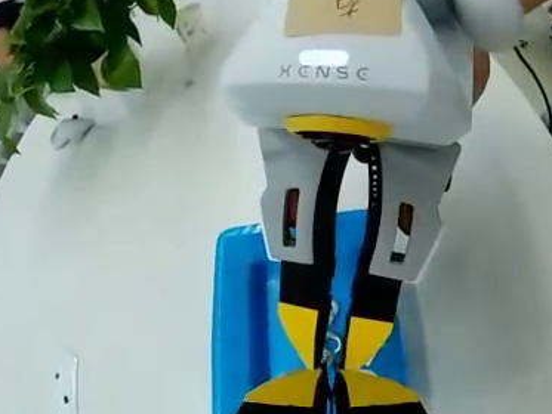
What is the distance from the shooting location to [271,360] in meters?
0.221

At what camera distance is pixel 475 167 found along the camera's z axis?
0.855 feet

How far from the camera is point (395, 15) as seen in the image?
0.053 metres

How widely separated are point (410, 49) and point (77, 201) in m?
0.494

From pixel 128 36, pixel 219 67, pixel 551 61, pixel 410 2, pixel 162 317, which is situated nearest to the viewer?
pixel 410 2

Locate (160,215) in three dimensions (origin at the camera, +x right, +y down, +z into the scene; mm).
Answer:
(-132, 7, 340)

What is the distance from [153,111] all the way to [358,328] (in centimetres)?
46.8

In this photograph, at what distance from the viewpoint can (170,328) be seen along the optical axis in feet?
0.861

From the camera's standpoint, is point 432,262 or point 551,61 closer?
point 432,262

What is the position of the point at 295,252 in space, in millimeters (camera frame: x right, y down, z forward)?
(9, 21, 143)

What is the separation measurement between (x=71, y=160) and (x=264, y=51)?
579 mm

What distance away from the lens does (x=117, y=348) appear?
26.6 cm

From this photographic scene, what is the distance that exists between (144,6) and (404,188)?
45.5 centimetres

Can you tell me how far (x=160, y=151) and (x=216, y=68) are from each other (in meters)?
0.184

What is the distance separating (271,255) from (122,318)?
229mm

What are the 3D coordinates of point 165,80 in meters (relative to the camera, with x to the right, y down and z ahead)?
(-0.213, -0.235, 0.525)

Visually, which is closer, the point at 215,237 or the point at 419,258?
the point at 419,258

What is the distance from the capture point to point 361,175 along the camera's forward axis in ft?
0.963

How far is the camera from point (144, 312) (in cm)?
27.9

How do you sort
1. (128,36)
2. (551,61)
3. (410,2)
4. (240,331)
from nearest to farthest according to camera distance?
(410,2) → (240,331) → (128,36) → (551,61)

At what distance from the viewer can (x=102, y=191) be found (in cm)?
40.3

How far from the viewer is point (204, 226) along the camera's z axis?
312 millimetres

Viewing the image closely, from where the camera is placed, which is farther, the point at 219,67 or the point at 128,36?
the point at 219,67
